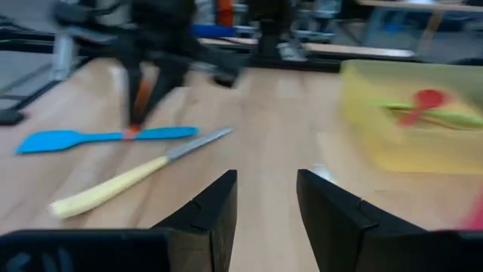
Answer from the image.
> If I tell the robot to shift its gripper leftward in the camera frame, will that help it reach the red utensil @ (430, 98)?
no
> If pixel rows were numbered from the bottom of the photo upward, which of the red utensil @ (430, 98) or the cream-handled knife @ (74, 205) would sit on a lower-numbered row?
the cream-handled knife
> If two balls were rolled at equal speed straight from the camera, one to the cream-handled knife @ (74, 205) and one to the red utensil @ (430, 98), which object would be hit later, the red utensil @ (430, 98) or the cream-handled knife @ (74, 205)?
the red utensil
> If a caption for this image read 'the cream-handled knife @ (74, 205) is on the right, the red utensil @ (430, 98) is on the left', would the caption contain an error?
yes
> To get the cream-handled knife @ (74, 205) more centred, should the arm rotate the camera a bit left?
yes
